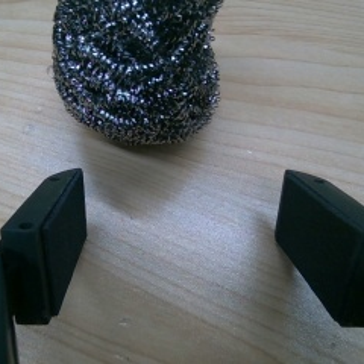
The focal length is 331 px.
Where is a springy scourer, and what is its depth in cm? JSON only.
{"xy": [135, 69], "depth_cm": 8.9}
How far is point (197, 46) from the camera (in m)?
0.093
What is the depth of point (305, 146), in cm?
12.6
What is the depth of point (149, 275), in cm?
10.3
